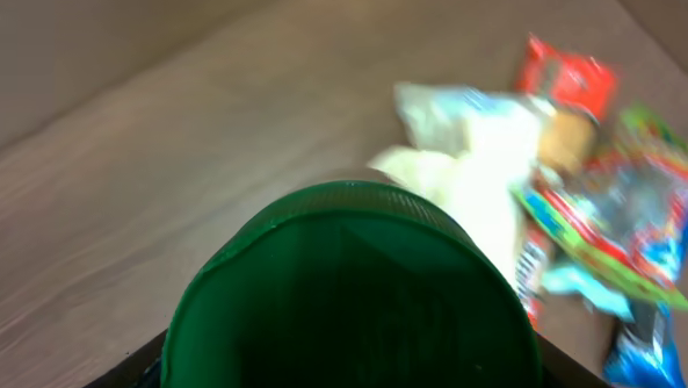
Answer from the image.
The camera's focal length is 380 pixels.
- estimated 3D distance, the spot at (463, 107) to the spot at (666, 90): 25.5 cm
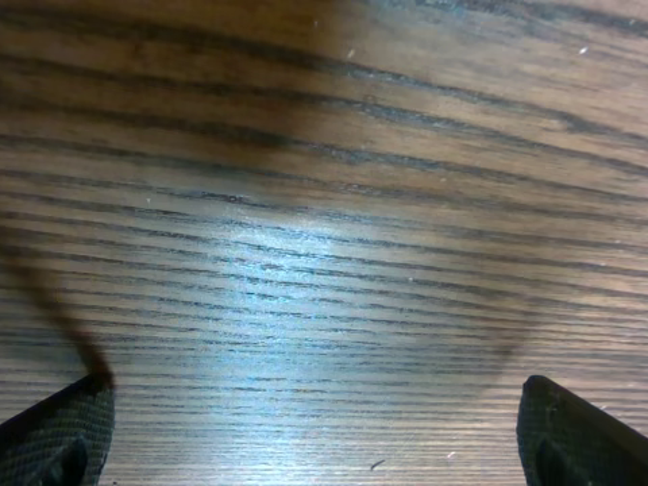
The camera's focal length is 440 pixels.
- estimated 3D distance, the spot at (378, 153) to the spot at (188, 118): 2.9 cm
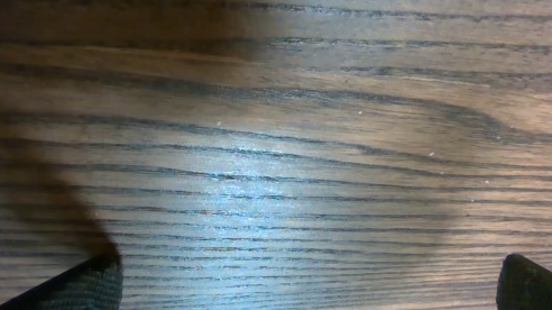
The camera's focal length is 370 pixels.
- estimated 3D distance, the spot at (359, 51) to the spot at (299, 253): 6.1 cm
